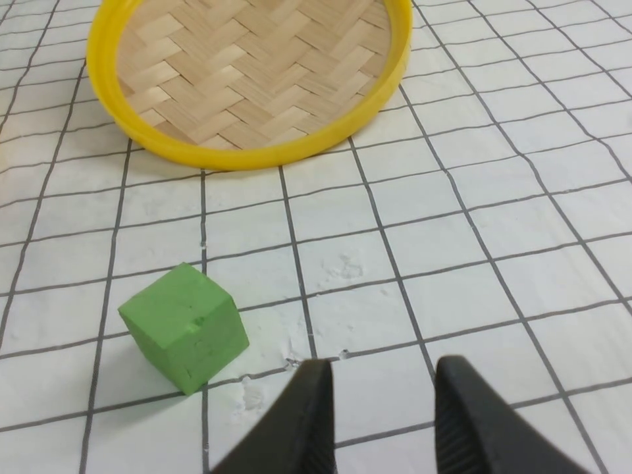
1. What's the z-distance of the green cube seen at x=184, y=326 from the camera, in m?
Looks like 0.228 meters.
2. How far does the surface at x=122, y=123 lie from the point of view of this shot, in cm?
I'd say 37.0 centimeters.
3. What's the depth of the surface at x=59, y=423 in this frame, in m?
0.246 meters from the camera.
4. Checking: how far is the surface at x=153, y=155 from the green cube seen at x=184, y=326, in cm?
approx 18.8 centimeters
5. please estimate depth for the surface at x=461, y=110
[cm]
It's about 39.0 centimeters away.
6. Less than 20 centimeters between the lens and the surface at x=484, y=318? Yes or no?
No
